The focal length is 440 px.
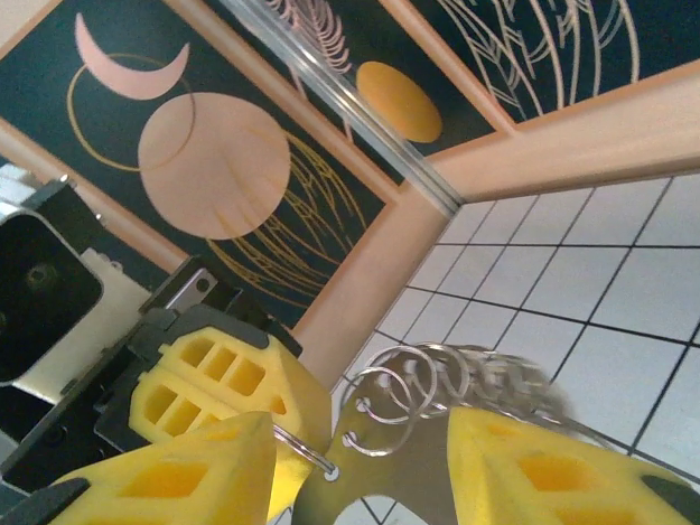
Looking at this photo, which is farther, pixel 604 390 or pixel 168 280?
pixel 604 390

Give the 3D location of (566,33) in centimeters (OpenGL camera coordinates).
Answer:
(22.5, 23.9, -45.9)

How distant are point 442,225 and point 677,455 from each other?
0.648 meters

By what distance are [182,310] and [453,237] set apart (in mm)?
679

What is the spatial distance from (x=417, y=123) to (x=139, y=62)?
47.0cm

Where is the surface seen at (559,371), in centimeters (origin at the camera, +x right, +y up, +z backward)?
(21.1, -10.9, -44.1)

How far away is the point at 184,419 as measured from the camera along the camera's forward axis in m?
0.131

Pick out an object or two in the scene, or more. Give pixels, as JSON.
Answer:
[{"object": "small metal plate", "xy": [385, 478]}]

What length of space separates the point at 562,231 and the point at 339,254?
1.331ft

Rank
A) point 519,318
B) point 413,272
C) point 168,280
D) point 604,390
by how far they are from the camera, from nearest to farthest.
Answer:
point 168,280
point 604,390
point 519,318
point 413,272

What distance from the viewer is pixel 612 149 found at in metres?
0.547

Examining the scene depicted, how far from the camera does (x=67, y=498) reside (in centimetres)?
6.0

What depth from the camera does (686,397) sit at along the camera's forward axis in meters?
0.334

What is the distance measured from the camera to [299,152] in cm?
81.6

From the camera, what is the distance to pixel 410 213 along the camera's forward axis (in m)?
0.897

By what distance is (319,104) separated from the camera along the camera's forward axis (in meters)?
0.823

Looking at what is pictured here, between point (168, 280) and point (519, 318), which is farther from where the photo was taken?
point (519, 318)

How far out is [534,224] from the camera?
0.635 meters
